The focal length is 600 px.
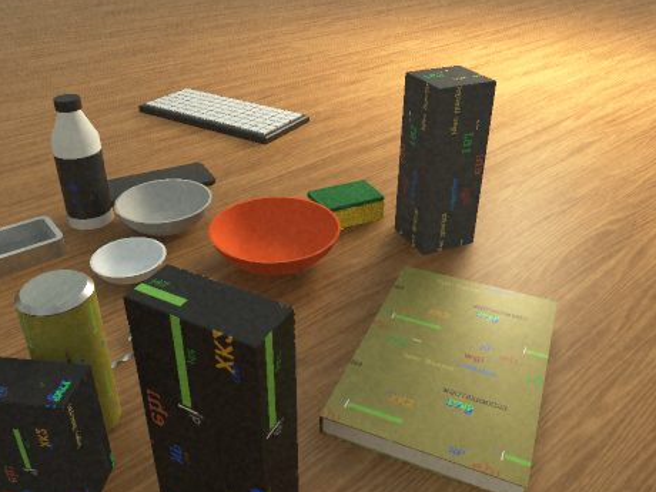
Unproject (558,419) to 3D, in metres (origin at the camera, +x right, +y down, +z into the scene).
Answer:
(0.188, 0.141, 0.506)

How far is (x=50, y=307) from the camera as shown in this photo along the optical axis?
16.05 inches

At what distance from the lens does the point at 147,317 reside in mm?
345

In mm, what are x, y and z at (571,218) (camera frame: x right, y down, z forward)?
(317, -36, 791)

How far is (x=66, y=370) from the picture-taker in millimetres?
403

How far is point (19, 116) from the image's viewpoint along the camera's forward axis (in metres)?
1.106

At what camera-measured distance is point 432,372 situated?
0.522 m

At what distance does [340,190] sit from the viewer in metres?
0.780

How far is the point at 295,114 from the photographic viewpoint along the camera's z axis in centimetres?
107.3

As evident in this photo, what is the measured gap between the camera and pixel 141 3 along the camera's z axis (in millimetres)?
2102

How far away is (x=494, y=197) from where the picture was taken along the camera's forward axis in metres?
0.841

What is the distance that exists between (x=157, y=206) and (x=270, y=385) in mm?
510

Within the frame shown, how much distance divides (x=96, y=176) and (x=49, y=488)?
0.410 metres

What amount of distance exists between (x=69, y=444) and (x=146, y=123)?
786 millimetres

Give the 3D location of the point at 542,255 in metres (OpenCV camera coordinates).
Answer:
(0.252, 0.011, 0.715)

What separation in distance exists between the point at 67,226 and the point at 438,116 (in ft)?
1.579
